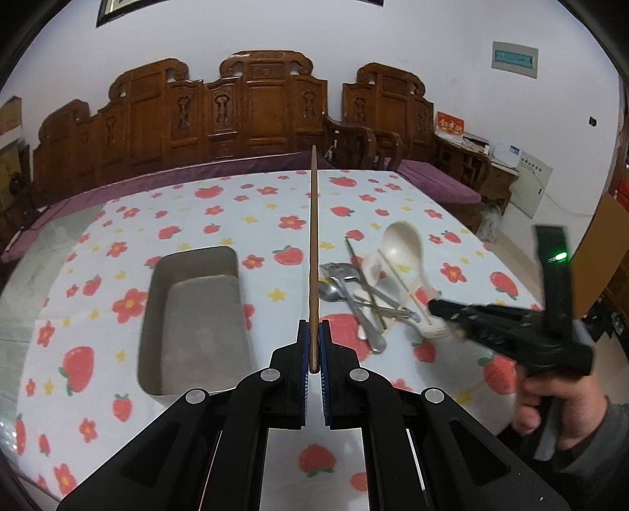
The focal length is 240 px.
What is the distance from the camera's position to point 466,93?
49.44 inches

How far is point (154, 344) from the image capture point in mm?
230

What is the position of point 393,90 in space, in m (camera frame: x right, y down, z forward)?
(0.511, -1.138, 1.192)

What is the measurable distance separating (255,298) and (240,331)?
0.195ft

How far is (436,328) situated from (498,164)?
156.1cm

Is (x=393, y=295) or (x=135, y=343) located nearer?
(x=135, y=343)

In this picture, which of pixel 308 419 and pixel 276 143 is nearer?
pixel 308 419

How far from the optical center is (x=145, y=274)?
34.0 centimetres

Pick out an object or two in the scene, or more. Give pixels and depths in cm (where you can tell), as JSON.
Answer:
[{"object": "brown wooden chopstick", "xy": [313, 236]}, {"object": "grey metal tray", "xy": [197, 315], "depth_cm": 29.3}]

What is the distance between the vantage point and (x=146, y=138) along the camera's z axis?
959 millimetres

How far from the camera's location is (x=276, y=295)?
336mm

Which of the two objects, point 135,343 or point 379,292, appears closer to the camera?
point 135,343

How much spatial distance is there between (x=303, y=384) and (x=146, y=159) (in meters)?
1.472

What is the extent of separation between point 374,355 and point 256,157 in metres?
1.184

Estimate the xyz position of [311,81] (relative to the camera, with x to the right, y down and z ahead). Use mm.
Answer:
(-16, -1059, 1076)

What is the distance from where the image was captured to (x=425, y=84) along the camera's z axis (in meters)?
1.199

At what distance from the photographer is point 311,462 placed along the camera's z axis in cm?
17.6

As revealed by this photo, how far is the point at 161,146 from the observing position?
1012 mm
